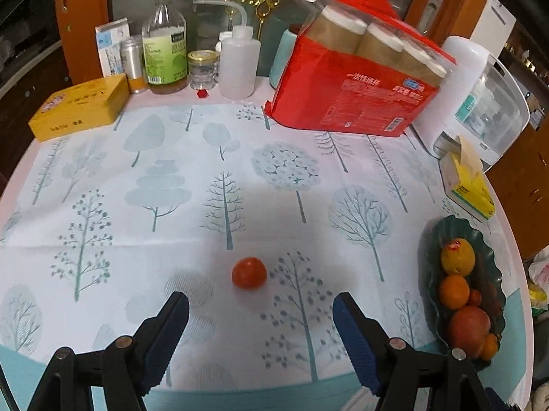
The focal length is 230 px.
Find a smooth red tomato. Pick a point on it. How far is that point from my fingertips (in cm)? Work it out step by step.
Where the fingertips would meet: pixel (257, 296), depth ≈ 13.1 cm
Smooth red tomato: pixel (250, 273), depth ≈ 19.4 cm
Ahead = object depth - fingertip depth = 19.4 - 13.1 = 6.3 cm
Right of the fingertips ≈ -0.6 cm
Down from the fingertips ≈ -0.3 cm
Total distance = √(ahead² + right² + down²) = √(6.3² + (-0.6)² + (-0.3)²) = 6.3 cm
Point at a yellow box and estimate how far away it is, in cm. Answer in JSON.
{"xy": [89, 104], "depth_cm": 24.5}
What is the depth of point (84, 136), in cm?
27.0
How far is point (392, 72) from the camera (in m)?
0.22
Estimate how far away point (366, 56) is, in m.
0.20
